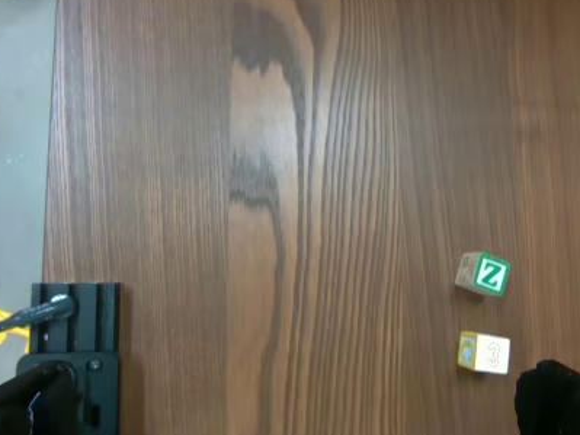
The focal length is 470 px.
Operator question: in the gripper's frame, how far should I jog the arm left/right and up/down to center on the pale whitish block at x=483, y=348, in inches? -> right: 5.9, down: 7.7
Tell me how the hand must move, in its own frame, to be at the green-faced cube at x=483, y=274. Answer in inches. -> right: 5.9, down: 5.7, forward: 10.5
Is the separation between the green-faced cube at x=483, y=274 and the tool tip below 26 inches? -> yep
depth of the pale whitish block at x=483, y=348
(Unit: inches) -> 15.4
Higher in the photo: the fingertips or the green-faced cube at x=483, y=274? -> the green-faced cube at x=483, y=274
